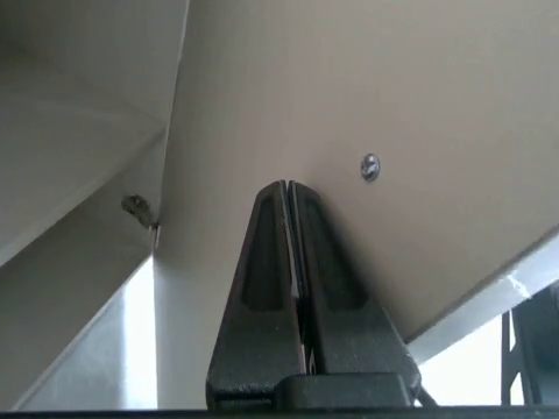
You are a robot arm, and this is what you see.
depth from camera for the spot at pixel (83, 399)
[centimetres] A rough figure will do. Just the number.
60
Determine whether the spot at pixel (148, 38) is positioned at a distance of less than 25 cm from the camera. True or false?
False
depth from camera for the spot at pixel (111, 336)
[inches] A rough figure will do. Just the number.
27
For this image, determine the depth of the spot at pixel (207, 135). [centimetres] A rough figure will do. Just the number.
28
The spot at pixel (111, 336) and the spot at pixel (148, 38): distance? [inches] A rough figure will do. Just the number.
21
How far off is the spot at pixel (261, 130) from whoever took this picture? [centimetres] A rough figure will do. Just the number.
18
